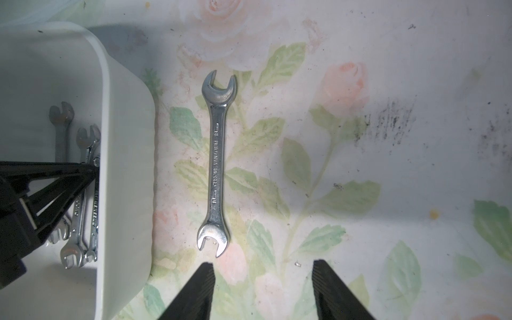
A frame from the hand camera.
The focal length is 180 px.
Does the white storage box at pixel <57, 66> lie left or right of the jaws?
Looks like left.
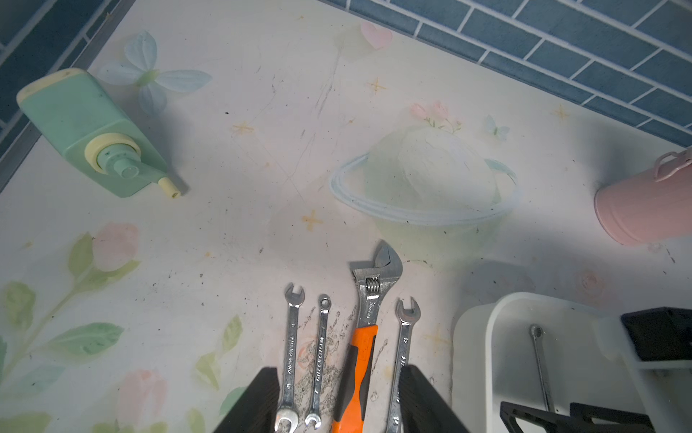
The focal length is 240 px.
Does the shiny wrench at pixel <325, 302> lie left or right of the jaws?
Looks like left.
